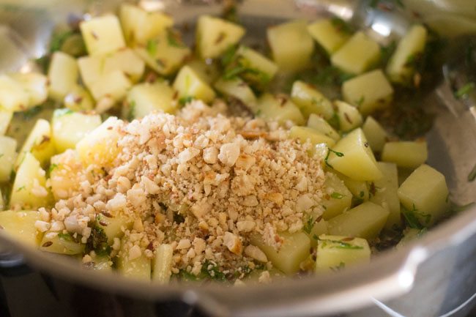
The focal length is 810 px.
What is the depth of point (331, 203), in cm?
24.4
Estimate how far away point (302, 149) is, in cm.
25.2
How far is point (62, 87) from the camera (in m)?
0.290
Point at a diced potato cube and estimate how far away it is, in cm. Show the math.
Pixel: (388, 193)
Endpoints: (384, 162), (392, 228)
Size in the image = √((392 − 384)² + (228 − 162)²) = 66 px
Real size ≈ 2.1 cm
Depth = focal length × real size ÷ size in the image = 810 × 2.1 ÷ 66 = 25.8 cm
